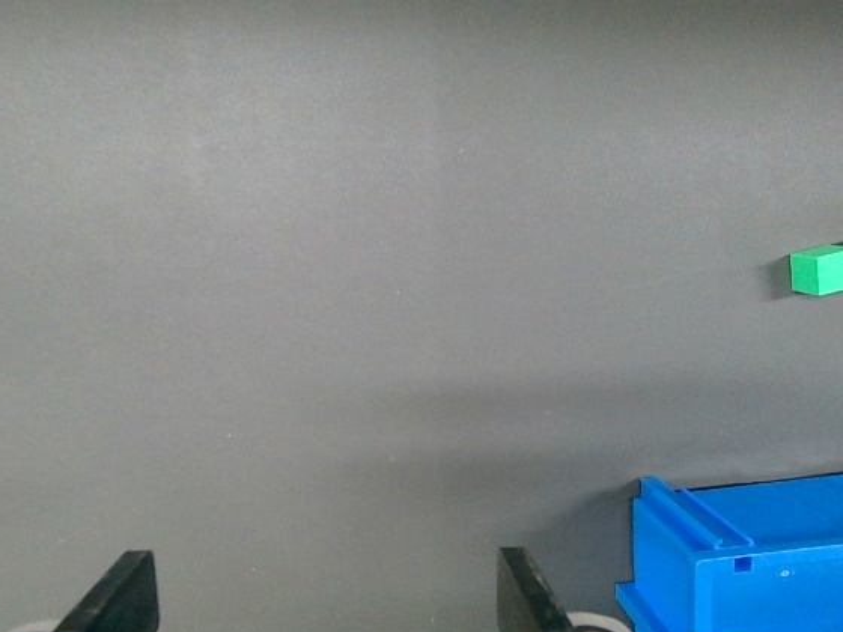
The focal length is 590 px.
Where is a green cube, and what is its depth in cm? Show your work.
Pixel: (816, 271)
Edge pixels: (815, 249), (815, 295)
Span in pixels = 295 - 249 = 46 px
Physical span ≈ 4.0 cm
Depth = focal length × physical span / span in pixels = 590 × 4.0 / 46 = 51.3 cm
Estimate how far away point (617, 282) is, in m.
0.533
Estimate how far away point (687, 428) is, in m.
0.563
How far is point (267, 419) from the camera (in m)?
0.561
